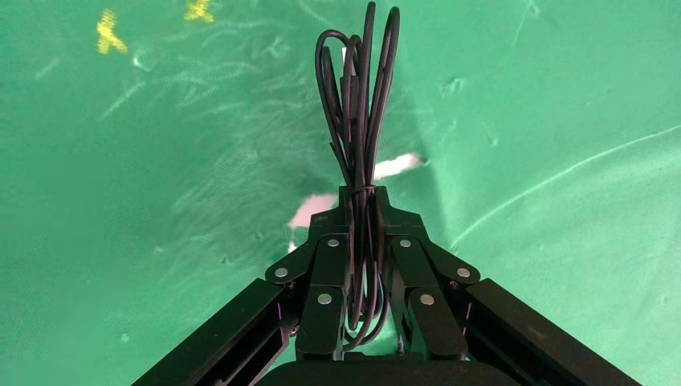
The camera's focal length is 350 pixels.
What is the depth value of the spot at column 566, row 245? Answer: 22.5 cm.
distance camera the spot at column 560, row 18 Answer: 20.4 cm.
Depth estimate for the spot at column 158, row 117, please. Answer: 17.1 cm.
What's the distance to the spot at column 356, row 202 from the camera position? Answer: 15.2 cm.
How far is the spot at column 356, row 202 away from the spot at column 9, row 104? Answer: 16.4 cm.
